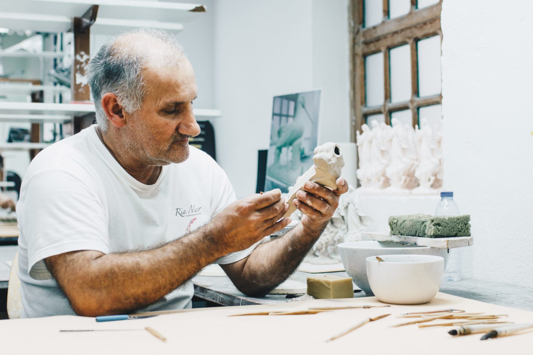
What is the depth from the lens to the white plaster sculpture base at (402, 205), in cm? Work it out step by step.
Edge pixels: (354, 198), (439, 200)
Actual size across the view ~ 35.8 cm
Size in pixels = sqrt((439 - 354)**2 + (200 - 198)**2) = 85 px
Focal length ~ 530 px
Distance = focal length * actual size / size in pixels = 530 * 35.8 / 85 = 223.2 cm
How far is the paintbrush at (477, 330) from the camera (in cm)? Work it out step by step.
Edge pixels: (448, 331), (513, 324)
Actual size across the view ~ 10.8 cm
Size in pixels = sqrt((513 - 448)**2 + (331 - 324)**2) = 65 px
Distance = focal length * actual size / size in pixels = 530 * 10.8 / 65 = 88.1 cm
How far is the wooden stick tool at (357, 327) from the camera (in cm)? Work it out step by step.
Edge pixels: (326, 340), (386, 313)
Actual size across the view ~ 11.6 cm
Size in pixels = sqrt((386 - 326)**2 + (340 - 313)**2) = 66 px
Distance = focal length * actual size / size in pixels = 530 * 11.6 / 66 = 93.2 cm
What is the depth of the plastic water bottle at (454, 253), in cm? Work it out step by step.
Edge pixels: (446, 191), (449, 281)
Actual size across the view ~ 28.8 cm
Size in pixels = sqrt((449 - 446)**2 + (281 - 191)**2) = 90 px
Distance = focal length * actual size / size in pixels = 530 * 28.8 / 90 = 169.6 cm
